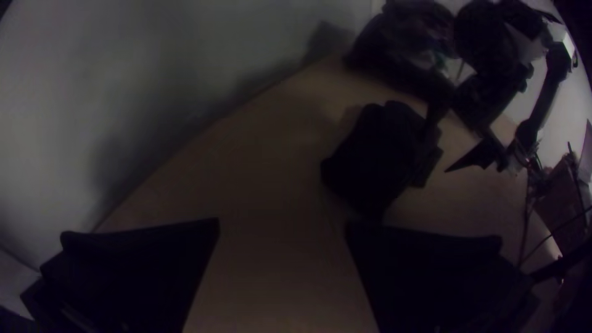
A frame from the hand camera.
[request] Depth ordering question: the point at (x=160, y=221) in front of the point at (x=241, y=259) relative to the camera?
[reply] no
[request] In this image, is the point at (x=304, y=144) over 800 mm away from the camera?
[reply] no
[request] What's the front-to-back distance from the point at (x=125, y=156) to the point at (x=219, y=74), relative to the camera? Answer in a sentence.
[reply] The gap is 80 mm.
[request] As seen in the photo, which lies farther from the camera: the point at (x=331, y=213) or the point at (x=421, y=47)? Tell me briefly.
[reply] Probably the point at (x=421, y=47).
